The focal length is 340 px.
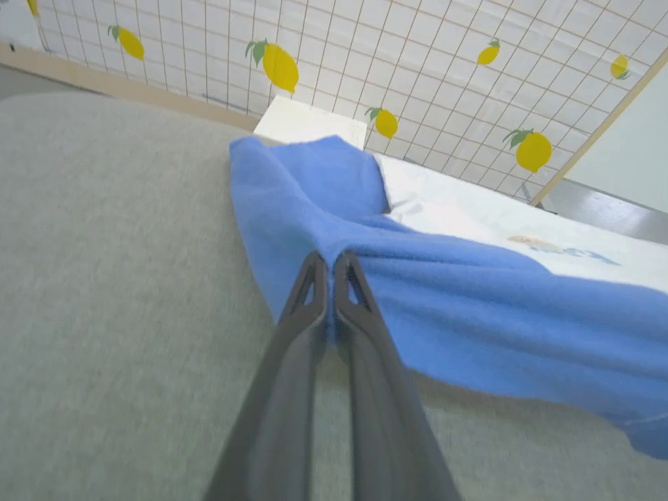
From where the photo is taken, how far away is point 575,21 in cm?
58.7

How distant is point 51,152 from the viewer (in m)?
0.234

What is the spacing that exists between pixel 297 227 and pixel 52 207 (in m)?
0.165

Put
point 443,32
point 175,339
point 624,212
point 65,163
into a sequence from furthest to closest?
1. point 624,212
2. point 443,32
3. point 65,163
4. point 175,339

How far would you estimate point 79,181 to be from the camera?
219mm

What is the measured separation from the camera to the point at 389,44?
2.161 ft

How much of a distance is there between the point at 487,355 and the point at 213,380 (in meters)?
0.121

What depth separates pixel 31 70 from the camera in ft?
2.631

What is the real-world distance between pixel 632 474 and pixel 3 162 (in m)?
0.424

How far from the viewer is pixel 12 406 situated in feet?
0.434

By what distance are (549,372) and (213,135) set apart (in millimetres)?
286

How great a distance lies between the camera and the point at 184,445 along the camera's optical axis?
0.455 feet

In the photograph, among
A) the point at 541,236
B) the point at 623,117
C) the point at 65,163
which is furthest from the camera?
the point at 623,117

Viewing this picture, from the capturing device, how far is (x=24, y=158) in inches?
8.80

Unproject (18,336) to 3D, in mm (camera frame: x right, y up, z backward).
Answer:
(-147, -40, -149)

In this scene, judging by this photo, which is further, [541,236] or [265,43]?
[265,43]

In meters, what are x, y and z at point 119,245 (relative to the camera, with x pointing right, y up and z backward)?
(-0.125, 0.003, -0.192)

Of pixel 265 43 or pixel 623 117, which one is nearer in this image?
pixel 265 43

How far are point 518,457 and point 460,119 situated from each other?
725 mm

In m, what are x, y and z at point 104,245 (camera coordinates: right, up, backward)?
(-0.133, 0.003, -0.190)

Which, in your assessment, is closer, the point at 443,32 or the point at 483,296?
the point at 483,296

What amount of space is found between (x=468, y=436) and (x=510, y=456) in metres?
0.022

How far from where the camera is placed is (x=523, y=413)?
0.602ft
